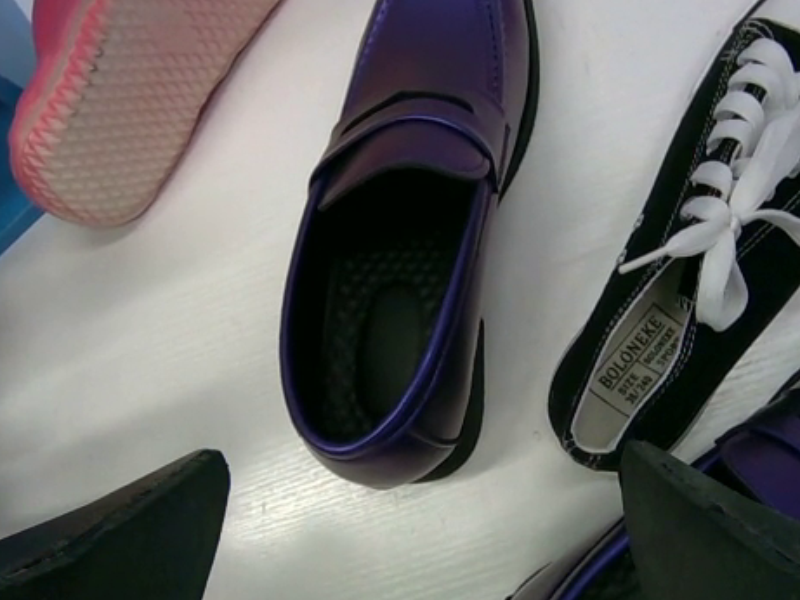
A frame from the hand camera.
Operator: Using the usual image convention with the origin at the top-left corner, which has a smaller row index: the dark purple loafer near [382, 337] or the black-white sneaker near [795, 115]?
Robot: the black-white sneaker
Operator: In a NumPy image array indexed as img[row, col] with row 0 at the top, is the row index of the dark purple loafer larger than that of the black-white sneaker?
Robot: yes
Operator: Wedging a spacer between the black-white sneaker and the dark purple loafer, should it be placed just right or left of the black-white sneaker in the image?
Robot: left
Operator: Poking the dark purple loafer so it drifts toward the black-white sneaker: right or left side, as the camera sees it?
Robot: left
